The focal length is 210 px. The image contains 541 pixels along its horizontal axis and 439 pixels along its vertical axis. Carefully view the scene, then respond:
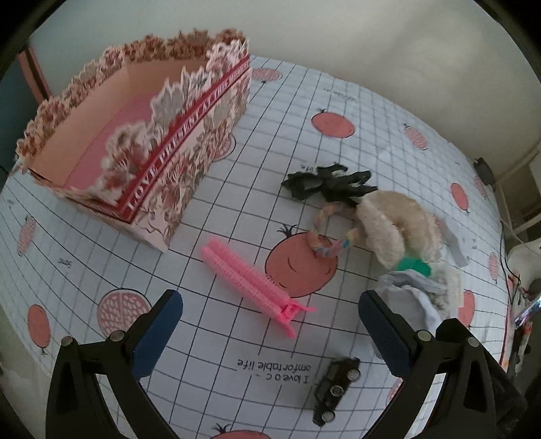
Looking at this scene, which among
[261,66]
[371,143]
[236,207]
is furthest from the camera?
[261,66]

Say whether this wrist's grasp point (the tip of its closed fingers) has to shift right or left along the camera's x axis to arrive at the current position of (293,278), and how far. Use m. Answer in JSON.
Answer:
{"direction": "right", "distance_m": 0.022}

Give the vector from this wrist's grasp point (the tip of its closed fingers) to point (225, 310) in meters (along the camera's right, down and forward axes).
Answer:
(-0.037, 0.033, 0.037)

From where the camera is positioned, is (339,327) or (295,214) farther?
(295,214)

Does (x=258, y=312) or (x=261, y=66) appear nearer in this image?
(x=258, y=312)

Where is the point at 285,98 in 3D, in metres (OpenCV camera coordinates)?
(0.026, -0.209, 0.278)

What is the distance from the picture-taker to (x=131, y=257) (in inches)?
6.71

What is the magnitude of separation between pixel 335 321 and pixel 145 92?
1.434 feet

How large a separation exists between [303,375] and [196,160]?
223 mm

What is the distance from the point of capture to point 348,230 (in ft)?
0.672

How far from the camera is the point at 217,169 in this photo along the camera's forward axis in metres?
0.216

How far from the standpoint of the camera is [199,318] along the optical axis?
0.528ft

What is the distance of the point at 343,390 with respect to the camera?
132 millimetres

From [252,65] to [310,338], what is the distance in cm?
45.8

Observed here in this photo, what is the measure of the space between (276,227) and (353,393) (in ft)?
0.624

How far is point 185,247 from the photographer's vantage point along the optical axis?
182 mm

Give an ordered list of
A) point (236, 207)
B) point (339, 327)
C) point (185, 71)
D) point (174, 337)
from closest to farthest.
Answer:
1. point (185, 71)
2. point (174, 337)
3. point (339, 327)
4. point (236, 207)

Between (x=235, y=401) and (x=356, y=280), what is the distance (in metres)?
0.162

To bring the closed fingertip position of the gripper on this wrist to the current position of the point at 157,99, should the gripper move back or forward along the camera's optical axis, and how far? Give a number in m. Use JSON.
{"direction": "back", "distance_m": 0.033}

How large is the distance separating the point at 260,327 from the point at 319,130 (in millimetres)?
250

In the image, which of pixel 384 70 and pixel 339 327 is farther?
pixel 384 70

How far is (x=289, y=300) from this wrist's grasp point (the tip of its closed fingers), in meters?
0.047

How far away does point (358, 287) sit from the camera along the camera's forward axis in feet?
0.612

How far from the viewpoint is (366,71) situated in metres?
0.347

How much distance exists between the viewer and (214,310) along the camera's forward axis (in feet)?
0.543

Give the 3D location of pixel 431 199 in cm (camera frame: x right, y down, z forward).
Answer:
(24.8, -4.9, 24.5)

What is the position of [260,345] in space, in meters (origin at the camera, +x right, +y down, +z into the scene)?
(-0.008, 0.099, 0.160)
